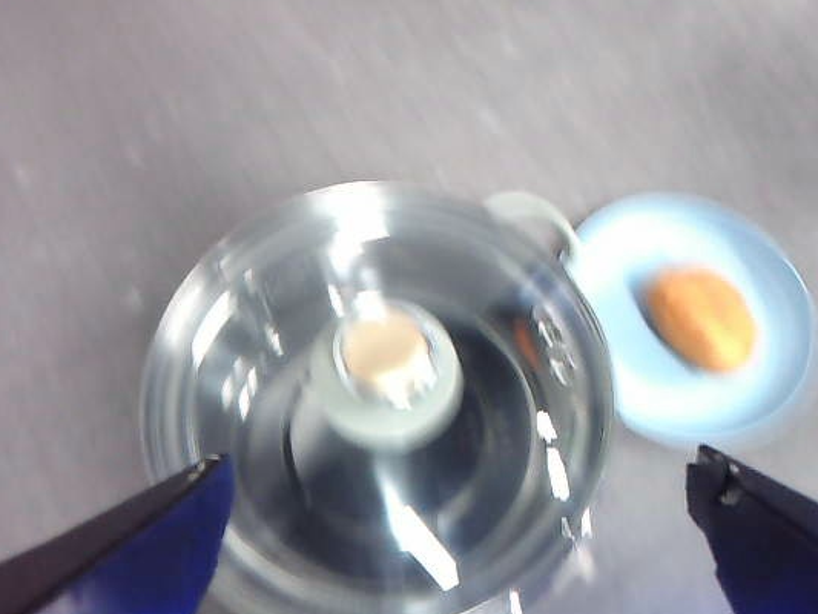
> need width of the potato
Approx. 6.2 centimeters
> The lid located at (373, 409) from the potato located at (699, 315), distance?
Approx. 28.0 centimeters
> What does the potato measure lengthwise?
Approx. 9.1 centimeters
> What is the distance between the camera and the lid?
Approx. 31.7 centimeters
